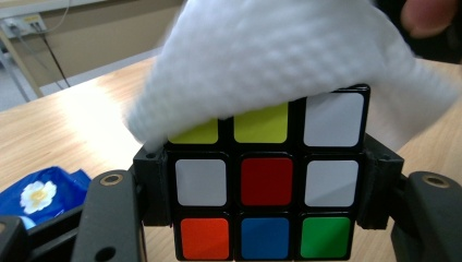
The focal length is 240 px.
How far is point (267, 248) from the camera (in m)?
0.079
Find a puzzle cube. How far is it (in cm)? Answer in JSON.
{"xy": [266, 180], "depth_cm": 7.5}
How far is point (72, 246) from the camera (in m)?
0.062
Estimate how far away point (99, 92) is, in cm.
40.1
